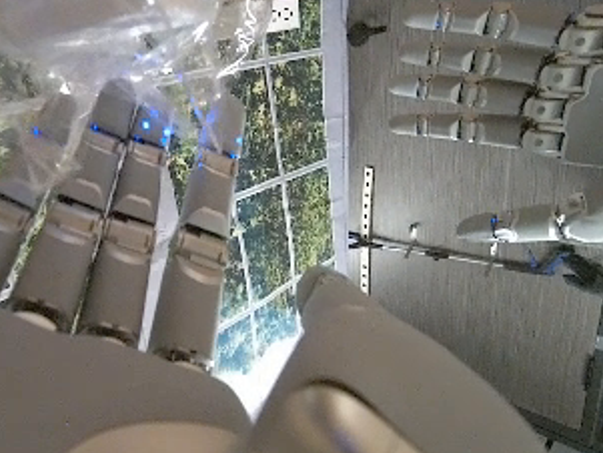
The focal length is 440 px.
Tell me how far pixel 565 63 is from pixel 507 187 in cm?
163.7

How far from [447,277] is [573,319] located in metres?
0.409

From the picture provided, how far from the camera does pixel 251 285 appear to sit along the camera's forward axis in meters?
0.827

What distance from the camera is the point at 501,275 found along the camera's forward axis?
1.985m

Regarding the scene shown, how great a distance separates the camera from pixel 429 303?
7.158 feet

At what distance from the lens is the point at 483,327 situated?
209.7 centimetres

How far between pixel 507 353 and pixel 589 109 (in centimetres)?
192.1

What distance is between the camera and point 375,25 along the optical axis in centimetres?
190.1

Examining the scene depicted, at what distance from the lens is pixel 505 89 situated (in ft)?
1.187

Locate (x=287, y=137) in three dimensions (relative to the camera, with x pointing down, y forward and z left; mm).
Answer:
(-154, 861, 34)

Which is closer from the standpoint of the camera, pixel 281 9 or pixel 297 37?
pixel 281 9

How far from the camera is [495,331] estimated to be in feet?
6.799

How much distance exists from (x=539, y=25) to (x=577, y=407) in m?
2.015

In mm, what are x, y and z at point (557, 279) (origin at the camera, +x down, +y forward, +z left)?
(175, 1897, -855)

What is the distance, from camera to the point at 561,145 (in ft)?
1.158

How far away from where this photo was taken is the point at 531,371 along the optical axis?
6.748 ft

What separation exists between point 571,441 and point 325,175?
167.6cm

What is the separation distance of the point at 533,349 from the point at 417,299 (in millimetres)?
428

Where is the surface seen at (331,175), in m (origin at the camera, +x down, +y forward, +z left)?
(-0.097, 0.976, -0.050)
